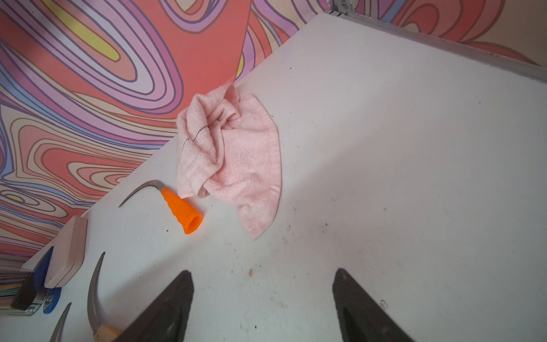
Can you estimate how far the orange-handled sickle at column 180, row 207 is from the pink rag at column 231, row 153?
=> 4.5 inches
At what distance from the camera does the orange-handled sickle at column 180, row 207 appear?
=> 12.1 inches
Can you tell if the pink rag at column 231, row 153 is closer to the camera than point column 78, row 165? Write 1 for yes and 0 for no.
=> 1
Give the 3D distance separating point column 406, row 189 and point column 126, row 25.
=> 20.6 inches
